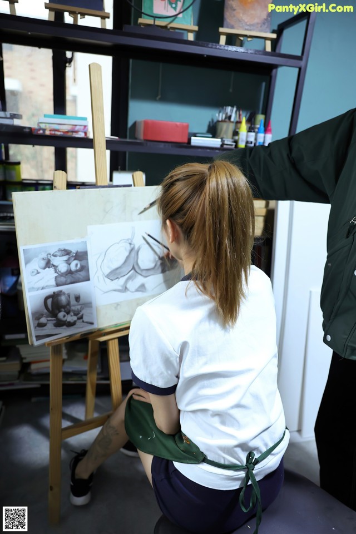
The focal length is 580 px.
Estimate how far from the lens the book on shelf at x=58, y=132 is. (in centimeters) 221.2cm
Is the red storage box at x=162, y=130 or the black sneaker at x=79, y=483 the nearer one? The black sneaker
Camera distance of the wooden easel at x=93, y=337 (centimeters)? 188.3cm
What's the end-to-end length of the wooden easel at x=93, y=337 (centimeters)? 147.3cm
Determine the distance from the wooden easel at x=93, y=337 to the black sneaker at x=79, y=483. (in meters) 0.531m
